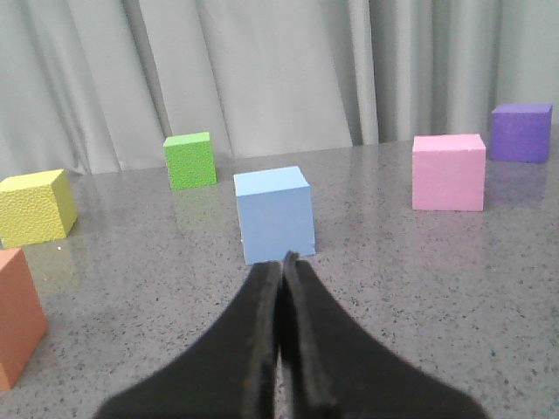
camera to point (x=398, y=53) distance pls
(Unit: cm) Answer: ~67.2 cm.
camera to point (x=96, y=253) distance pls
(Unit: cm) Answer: ~40.9 cm.
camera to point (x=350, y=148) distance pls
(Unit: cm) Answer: ~67.6 cm.
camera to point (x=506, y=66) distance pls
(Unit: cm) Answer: ~68.9 cm.
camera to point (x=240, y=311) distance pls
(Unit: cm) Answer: ~8.8 cm.
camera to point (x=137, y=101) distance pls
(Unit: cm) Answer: ~66.2 cm.
